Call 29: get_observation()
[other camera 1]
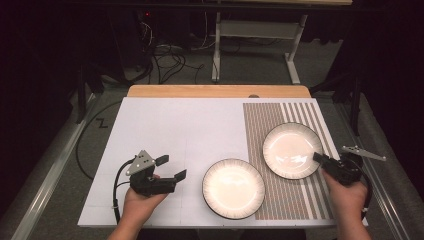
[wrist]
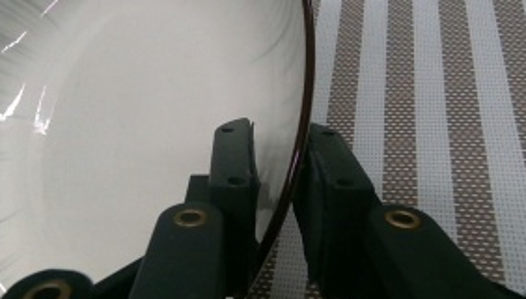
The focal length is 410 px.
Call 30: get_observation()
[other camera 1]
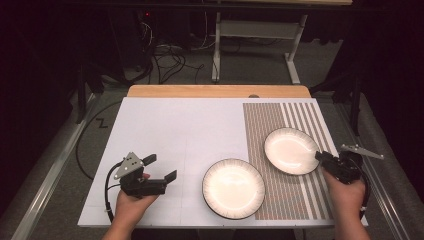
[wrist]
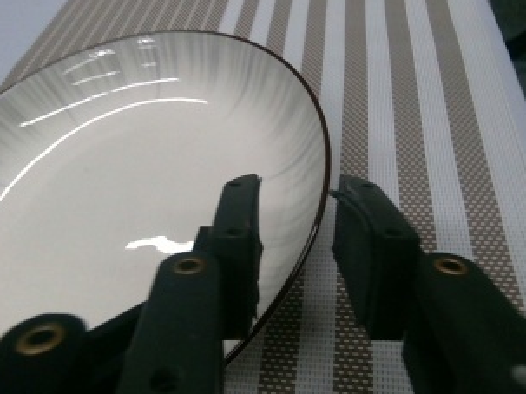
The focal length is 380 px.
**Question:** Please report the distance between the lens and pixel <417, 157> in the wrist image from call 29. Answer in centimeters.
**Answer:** approx. 14.8 centimeters

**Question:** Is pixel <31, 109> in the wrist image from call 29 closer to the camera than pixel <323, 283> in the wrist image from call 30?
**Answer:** no

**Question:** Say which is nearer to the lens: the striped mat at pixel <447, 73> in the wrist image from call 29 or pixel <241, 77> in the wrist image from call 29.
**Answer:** pixel <241, 77> in the wrist image from call 29

